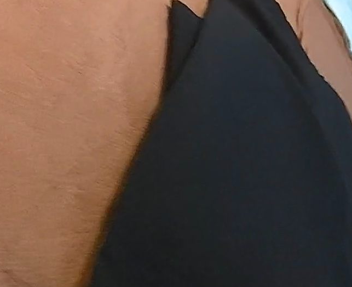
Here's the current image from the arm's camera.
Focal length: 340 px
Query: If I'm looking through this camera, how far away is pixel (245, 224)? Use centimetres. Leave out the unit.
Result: 17.5
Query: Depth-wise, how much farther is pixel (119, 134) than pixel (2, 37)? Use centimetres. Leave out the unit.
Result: 2.9
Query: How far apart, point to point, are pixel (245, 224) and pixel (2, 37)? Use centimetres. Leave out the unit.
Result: 15.0
